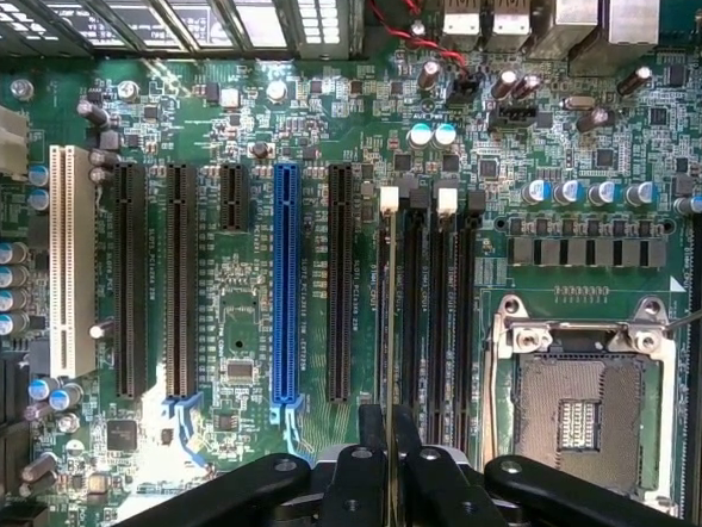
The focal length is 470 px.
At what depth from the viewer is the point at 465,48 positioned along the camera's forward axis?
0.587ft

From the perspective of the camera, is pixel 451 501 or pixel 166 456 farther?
pixel 166 456

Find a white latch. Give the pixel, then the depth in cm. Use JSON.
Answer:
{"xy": [389, 199], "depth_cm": 16.6}

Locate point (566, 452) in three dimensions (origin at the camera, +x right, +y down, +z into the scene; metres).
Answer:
(0.085, 0.075, 0.182)

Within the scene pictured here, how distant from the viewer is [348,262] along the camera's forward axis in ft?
0.59

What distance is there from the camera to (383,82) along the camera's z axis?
0.18 meters

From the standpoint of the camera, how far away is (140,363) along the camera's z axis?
0.18 metres

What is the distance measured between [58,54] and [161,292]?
0.329ft

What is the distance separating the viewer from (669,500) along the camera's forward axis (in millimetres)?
183

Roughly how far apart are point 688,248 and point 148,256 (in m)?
0.21

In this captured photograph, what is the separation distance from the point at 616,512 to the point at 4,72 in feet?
0.79

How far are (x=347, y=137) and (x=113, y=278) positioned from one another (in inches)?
4.18

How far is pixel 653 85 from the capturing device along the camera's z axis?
0.18m

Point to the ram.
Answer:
[389, 343]

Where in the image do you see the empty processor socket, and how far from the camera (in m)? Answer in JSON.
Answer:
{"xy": [577, 402], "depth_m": 0.182}

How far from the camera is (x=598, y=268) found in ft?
0.60

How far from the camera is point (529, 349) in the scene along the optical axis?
0.18 meters

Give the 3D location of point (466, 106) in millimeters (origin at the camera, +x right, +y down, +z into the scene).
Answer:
(45, -61, 184)

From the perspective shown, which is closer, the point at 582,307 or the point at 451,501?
the point at 451,501

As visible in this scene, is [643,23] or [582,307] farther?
[582,307]
